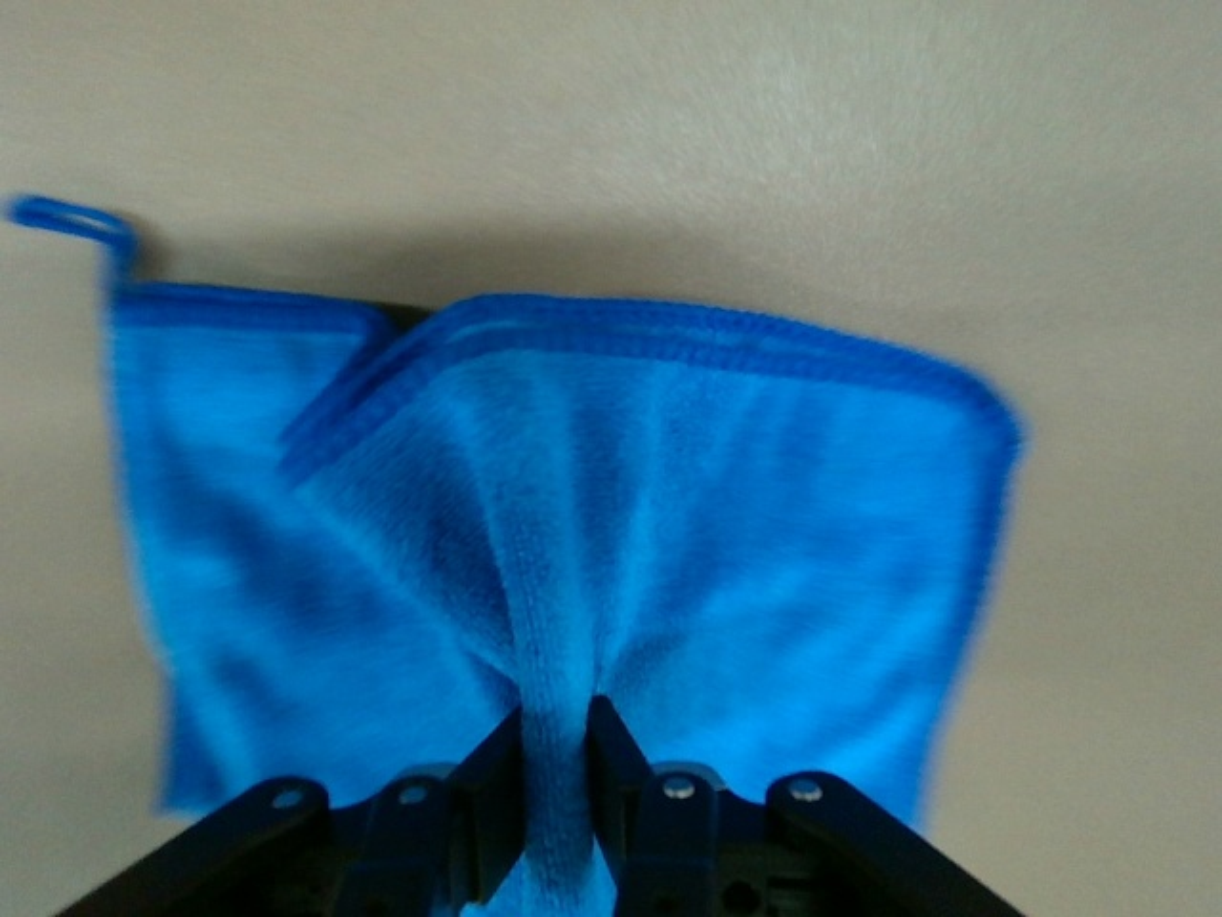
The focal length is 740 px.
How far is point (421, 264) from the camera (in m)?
0.166
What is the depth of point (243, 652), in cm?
18.4
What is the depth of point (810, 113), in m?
0.156
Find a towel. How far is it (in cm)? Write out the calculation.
Location: (718, 520)
Edges: (130, 533), (960, 667)
Size in pixels = sqrt((960 - 130)^2 + (667 - 533)^2) = 841 px
True size ≈ 21.2 cm
Depth = focal length * true size / size in pixels = 740 * 21.2 / 841 = 18.7 cm
